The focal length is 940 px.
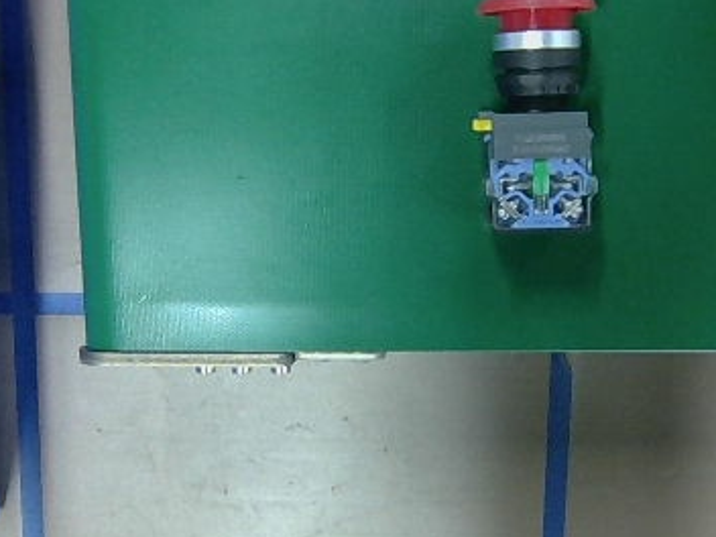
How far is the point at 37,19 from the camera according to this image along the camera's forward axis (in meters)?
0.42

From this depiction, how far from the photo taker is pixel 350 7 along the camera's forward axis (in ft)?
1.12

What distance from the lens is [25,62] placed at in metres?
0.42

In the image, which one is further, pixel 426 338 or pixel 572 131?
pixel 426 338

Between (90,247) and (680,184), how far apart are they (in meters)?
0.22

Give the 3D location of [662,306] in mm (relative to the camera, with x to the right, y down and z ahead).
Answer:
(112, 14, 340)

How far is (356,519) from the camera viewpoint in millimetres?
430

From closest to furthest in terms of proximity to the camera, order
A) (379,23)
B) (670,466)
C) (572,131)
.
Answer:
(572,131)
(379,23)
(670,466)

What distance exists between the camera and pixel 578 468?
418 mm

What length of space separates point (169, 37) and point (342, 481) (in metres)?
0.20

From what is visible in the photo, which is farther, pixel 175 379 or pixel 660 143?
pixel 175 379

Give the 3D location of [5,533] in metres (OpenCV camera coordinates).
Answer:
(-0.163, 0.123, 0.445)

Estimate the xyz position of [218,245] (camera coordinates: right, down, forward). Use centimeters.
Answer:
(-5.1, -0.8, 35.4)

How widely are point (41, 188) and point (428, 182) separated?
0.598 ft

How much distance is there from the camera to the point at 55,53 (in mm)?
421

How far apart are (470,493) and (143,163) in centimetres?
20.3

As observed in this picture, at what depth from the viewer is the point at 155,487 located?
437mm

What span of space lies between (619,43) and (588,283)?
86 millimetres

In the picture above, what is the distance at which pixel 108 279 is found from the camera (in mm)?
358

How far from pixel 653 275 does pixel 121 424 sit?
246 millimetres

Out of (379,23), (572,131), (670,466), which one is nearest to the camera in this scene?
(572,131)

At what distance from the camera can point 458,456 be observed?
0.42 m

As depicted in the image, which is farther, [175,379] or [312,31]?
[175,379]
